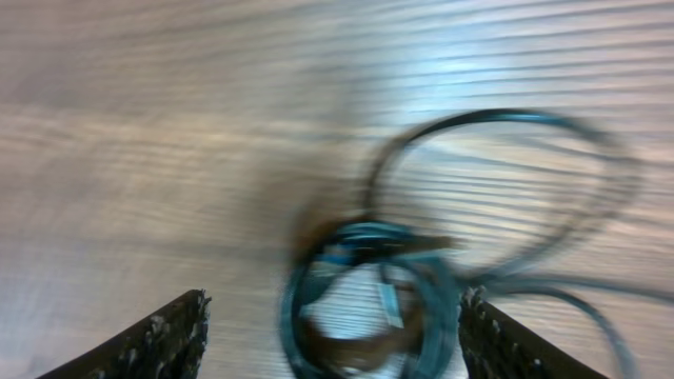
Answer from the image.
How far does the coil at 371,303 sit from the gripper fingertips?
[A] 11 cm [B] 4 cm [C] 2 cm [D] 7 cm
A

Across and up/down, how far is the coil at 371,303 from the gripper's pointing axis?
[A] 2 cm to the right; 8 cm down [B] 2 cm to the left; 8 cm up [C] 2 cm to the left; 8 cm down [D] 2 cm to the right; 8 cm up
A

